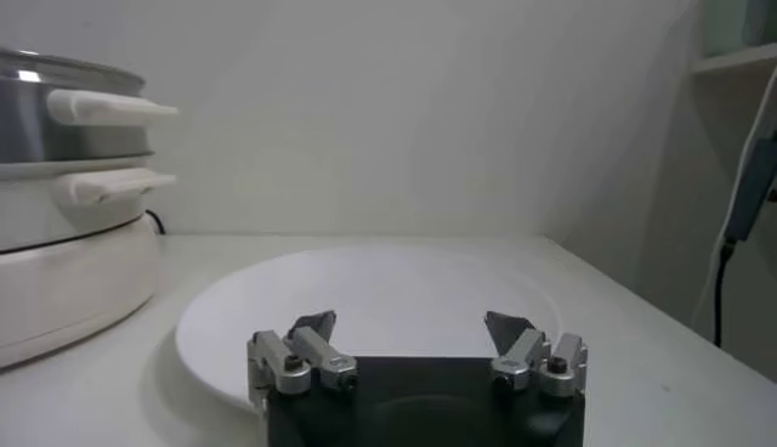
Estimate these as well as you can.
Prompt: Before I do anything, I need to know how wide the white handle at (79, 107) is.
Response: Approx. 0.022 metres

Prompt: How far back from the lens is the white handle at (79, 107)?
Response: Approx. 0.278 metres

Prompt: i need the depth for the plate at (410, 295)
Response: Approx. 0.430 metres

